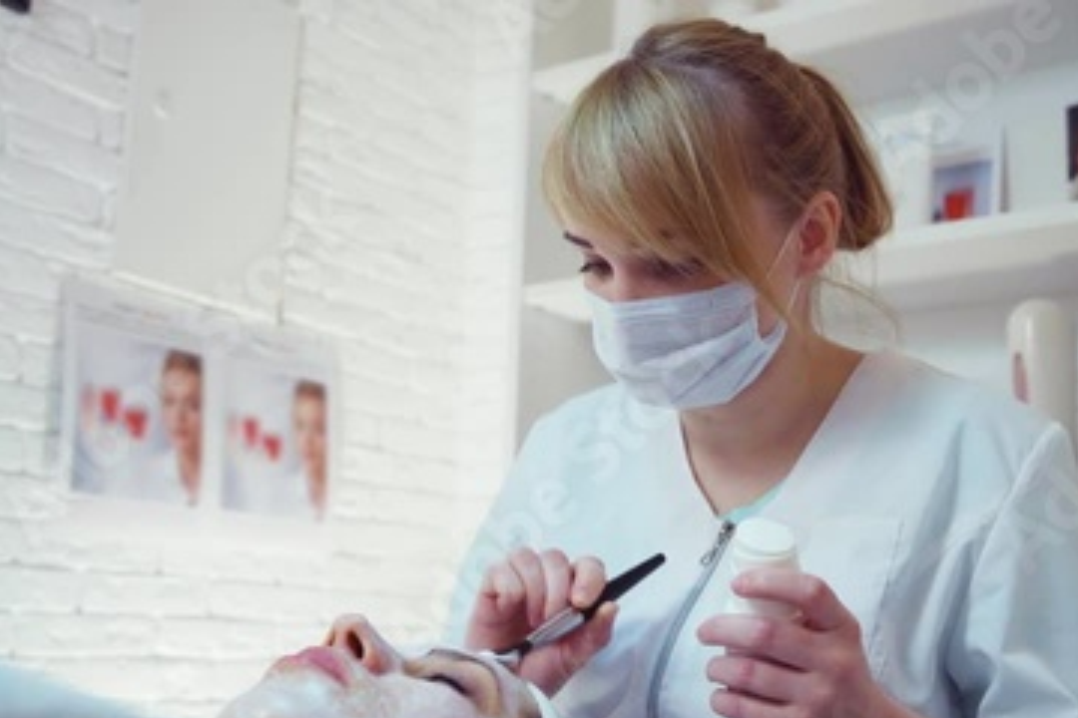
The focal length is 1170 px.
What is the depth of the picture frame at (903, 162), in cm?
188.6
